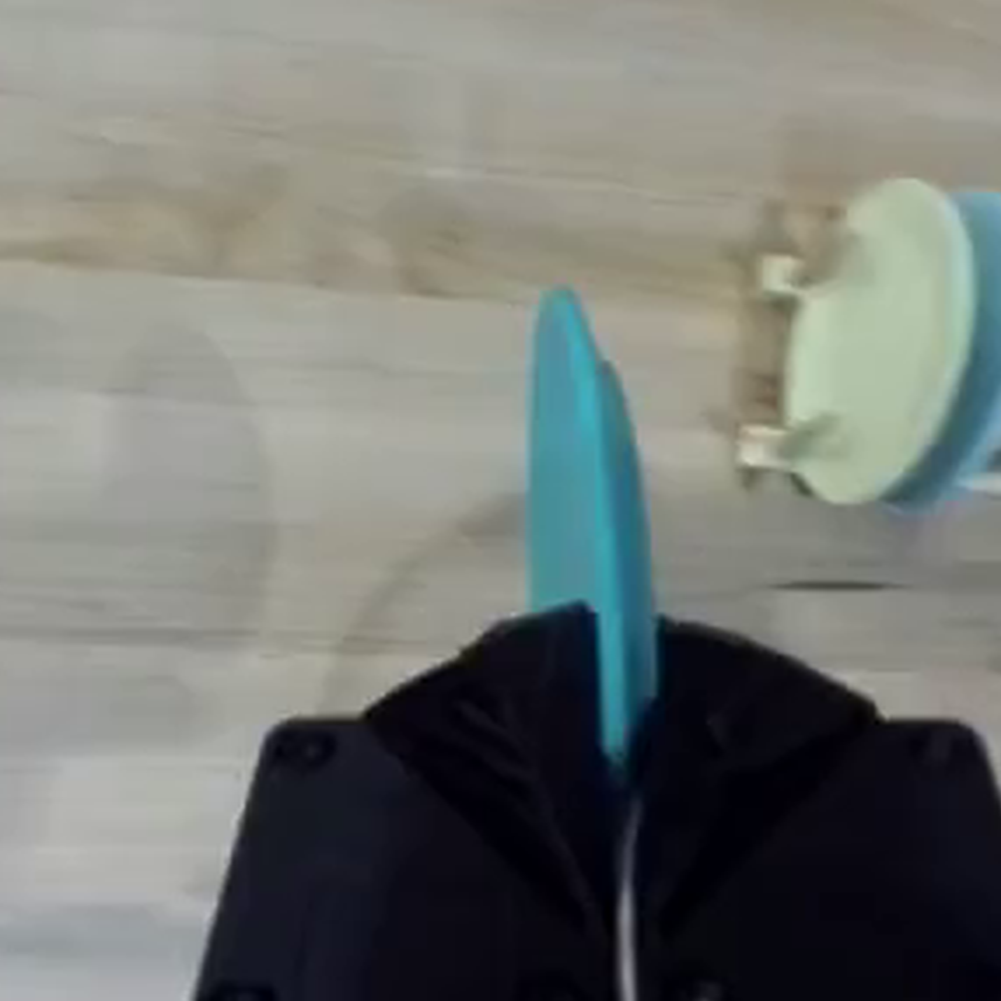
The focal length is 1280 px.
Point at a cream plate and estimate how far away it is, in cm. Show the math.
Pixel: (869, 337)
Endpoints: (863, 498), (896, 185)
Size in pixels = sqrt((896 - 863)^2 + (498 - 185)^2) = 315 px
Real size ≈ 10.9 cm
Distance from the camera = focal length * real size / size in pixels = 1280 * 10.9 / 315 = 44.3 cm
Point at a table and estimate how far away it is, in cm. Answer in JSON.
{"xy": [1, 467], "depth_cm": 46.1}
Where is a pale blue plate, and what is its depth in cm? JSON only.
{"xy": [999, 337], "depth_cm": 41.1}
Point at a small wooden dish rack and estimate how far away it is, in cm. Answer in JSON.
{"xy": [789, 369], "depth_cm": 50.4}
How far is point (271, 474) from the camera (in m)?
0.477
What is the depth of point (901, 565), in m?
0.519
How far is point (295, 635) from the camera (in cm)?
47.7
